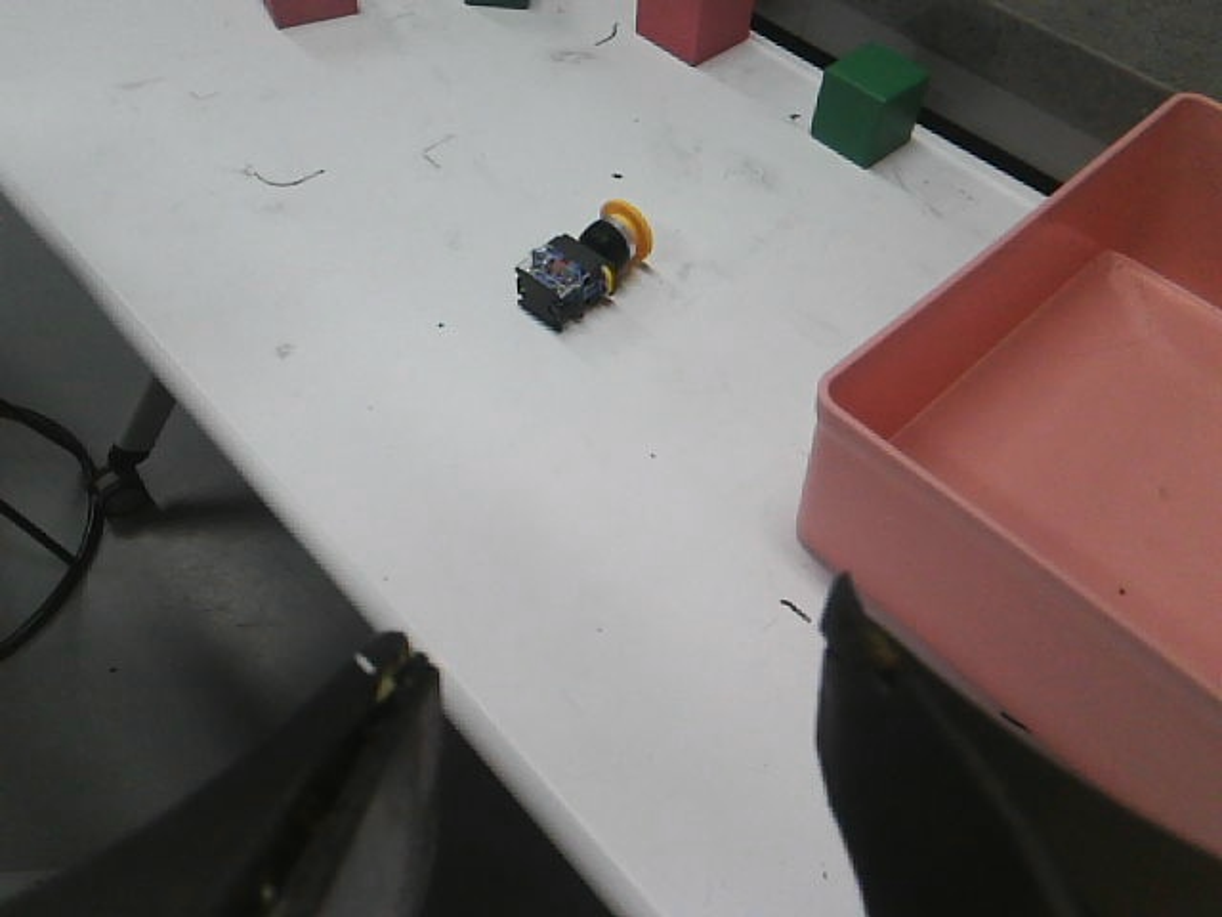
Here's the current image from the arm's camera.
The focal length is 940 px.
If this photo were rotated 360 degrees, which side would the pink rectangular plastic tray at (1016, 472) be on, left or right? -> right
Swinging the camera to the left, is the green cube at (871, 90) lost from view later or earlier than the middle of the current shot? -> earlier
